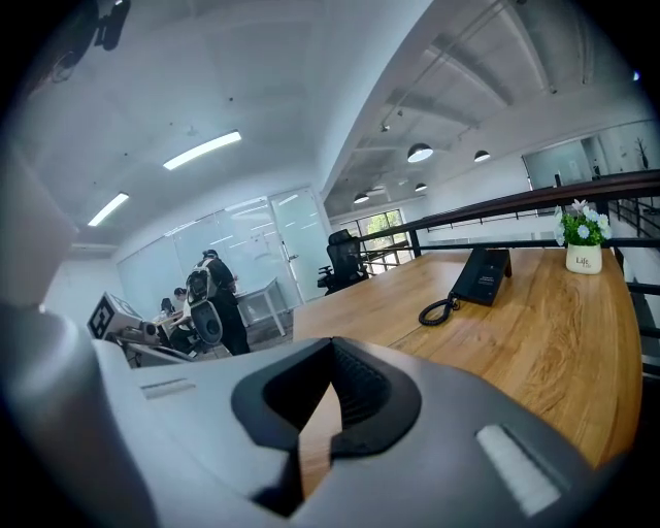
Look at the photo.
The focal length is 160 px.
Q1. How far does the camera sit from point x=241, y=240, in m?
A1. 2.879 meters or so.

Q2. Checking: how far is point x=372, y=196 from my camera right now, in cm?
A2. Around 534.2 centimeters.

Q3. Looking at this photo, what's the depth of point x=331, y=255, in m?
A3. About 2.303 meters.

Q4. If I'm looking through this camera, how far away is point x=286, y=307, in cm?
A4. About 307.8 centimeters.

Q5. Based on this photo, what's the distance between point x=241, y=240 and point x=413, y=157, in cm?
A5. Approximately 371.5 centimeters.

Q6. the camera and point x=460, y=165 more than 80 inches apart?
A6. Yes

